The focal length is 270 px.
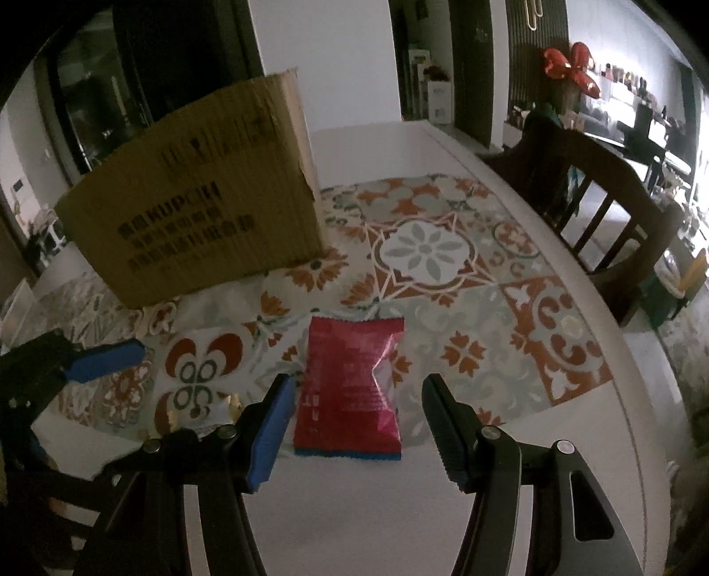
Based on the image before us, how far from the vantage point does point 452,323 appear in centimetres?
16.8

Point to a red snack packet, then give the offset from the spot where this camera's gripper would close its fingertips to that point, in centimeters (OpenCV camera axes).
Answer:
[350,386], offset (-0.5, 0.3, 0.0)

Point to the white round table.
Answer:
(579,440)

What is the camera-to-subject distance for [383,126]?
0.465m

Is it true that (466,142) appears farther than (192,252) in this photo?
Yes

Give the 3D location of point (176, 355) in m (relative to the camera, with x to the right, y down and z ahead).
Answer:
(-0.144, 0.040, 0.179)

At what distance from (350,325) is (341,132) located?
46.5 centimetres

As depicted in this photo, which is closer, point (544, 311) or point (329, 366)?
point (329, 366)

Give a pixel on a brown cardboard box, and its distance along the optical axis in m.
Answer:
[200,222], 0.168 m

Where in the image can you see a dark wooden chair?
(598,208)

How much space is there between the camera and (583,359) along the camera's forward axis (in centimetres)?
13.5

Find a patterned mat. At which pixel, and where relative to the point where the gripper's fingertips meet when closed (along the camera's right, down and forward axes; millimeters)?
[443,248], offset (68, -83, 84)

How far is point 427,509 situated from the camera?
0.103 m

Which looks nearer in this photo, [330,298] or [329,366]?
[329,366]

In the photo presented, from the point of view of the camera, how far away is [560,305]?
0.163 m

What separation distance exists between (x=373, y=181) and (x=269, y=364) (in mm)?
241

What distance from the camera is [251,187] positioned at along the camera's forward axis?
0.519ft

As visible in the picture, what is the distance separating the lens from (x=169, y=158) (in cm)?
12.5

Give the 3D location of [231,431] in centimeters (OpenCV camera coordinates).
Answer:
(-4.1, 4.1, 7.5)

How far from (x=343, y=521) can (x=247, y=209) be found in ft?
0.649

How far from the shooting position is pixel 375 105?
3.364ft

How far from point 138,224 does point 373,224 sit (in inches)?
8.06
